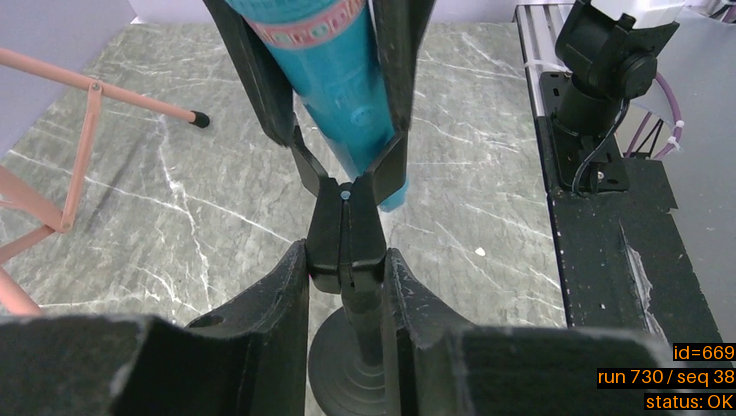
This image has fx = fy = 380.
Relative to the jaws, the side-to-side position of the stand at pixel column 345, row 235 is 2 mm left.
